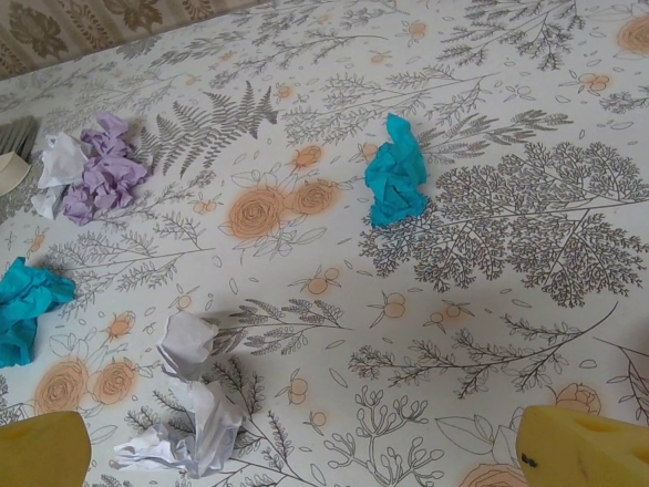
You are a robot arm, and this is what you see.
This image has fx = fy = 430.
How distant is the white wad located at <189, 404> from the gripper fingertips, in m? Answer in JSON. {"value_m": 0.143}
